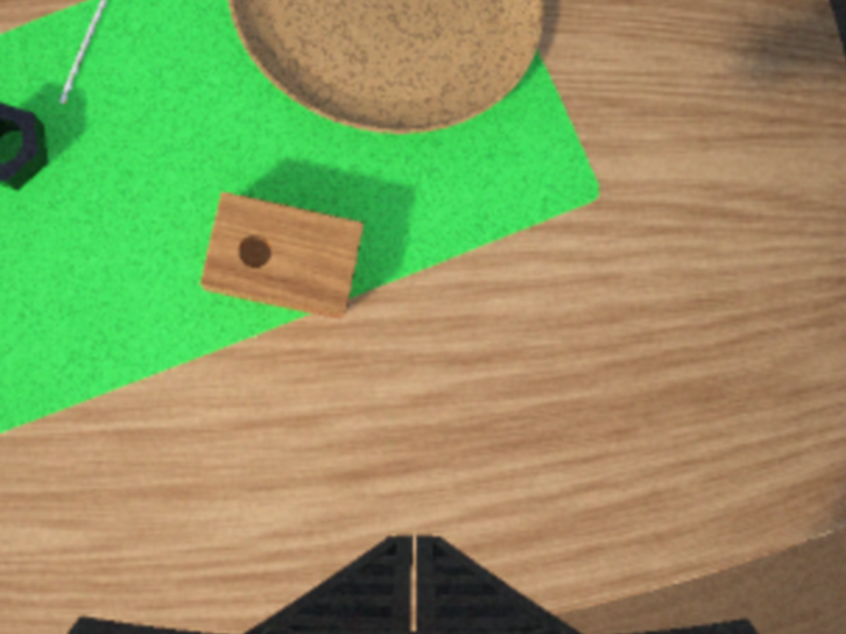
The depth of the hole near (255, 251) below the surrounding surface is 1.4 centimeters.
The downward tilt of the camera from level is 77°.
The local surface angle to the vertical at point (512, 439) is 90°.
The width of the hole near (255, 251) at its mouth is 1.6 centimeters.
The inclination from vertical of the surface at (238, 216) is 90°.
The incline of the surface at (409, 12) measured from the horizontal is 0°.
